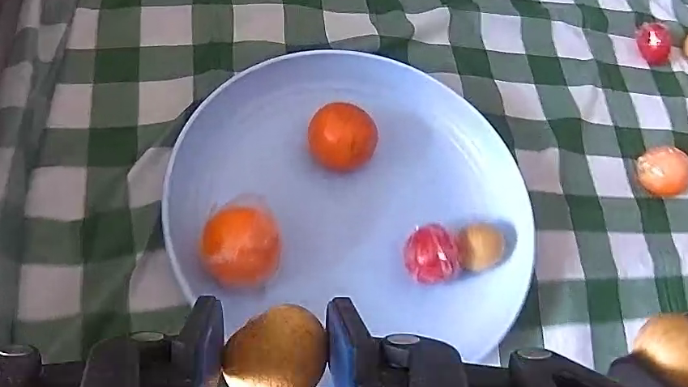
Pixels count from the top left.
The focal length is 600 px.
Query: Hey, can you tell me if the small red fruit @ (432, 259) is narrower than 4 cm? Yes or no?
Result: yes
Query: To reach the blue plate @ (441, 163) in this image, which way should the small red fruit @ (432, 259) go vertically?
Result: up
